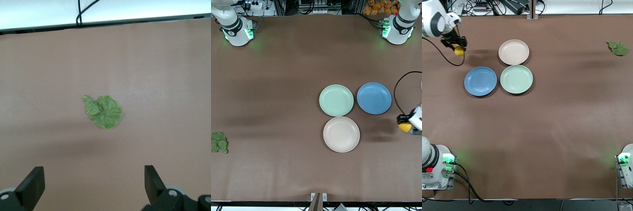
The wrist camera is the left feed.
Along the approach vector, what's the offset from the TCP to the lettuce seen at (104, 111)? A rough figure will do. ~0.42 m
